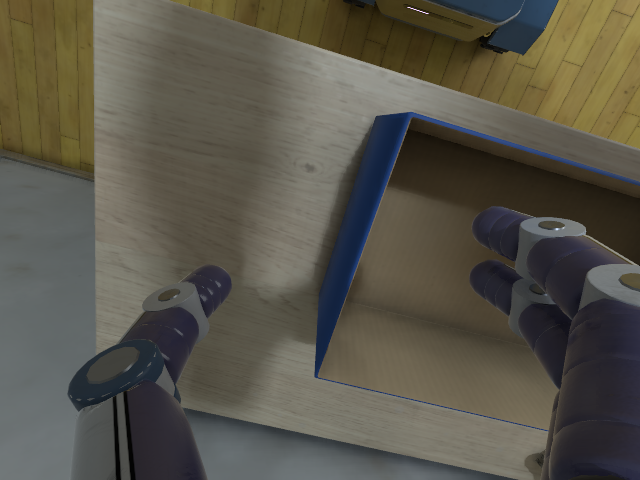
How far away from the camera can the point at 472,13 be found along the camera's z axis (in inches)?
26.64

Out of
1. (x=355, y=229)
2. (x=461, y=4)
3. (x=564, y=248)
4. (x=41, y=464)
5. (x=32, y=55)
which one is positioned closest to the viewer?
(x=564, y=248)

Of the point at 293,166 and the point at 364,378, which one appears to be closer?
the point at 364,378

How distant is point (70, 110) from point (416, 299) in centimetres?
128.3

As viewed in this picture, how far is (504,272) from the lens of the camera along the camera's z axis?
0.371 ft

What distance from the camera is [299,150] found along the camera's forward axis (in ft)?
0.90

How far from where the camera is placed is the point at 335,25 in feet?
2.98

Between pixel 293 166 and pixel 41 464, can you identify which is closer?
pixel 293 166

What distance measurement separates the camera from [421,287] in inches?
12.60

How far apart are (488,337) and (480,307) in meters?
0.04

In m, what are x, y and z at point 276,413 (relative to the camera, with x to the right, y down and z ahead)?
(-0.058, 0.233, 0.401)

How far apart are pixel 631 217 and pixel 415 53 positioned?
85.2 cm

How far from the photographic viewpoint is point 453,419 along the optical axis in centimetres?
39.7

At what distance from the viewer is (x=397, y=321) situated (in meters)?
0.32

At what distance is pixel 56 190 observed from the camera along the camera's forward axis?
0.91m

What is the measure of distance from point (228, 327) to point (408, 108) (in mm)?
299

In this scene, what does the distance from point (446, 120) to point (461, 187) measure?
0.204ft

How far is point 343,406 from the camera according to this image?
1.290 ft

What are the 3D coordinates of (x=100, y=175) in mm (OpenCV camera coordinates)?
(-212, -62, 288)

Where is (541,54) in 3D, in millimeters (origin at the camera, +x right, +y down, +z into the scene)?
(683, -572, 922)

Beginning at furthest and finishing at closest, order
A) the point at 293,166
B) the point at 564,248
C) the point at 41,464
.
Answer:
the point at 41,464, the point at 293,166, the point at 564,248

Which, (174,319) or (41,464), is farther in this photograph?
(41,464)

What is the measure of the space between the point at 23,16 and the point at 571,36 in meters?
1.68
